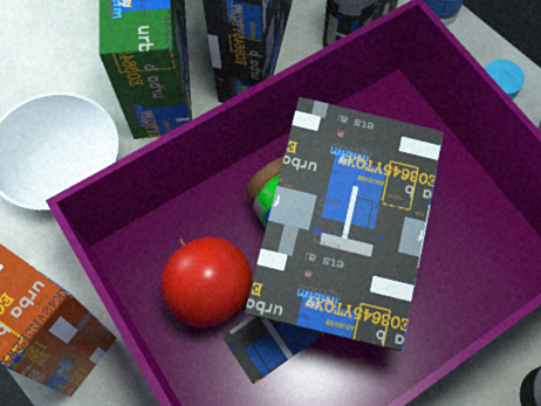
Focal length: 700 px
* **camera range to point <336, 33> (centimetres):** 73.8
* **the box at <143, 4> camera distance (centimetres):** 62.3
* **depth at point <161, 82> (centimetres):** 65.4
* **the book at <347, 225> z distance from camera (centimetres):** 60.6
* **camera depth of point <423, 296> (centimetres):** 68.2
